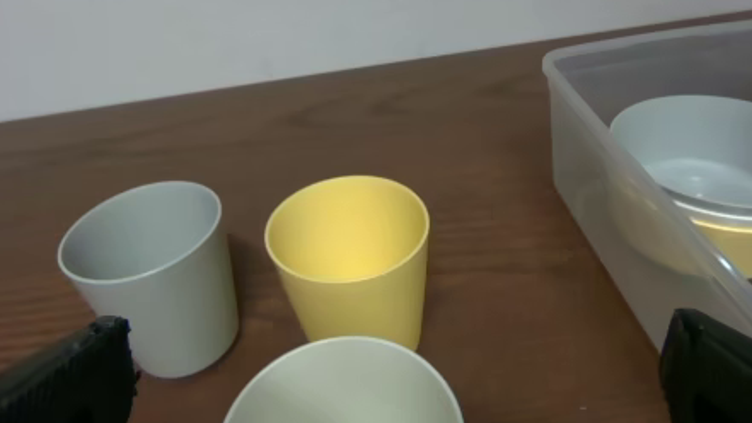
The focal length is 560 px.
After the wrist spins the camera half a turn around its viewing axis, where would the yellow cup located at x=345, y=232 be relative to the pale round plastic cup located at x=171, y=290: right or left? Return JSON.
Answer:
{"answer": "left"}
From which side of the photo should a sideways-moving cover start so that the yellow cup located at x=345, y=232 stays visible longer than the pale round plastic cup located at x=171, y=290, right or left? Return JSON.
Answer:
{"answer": "left"}
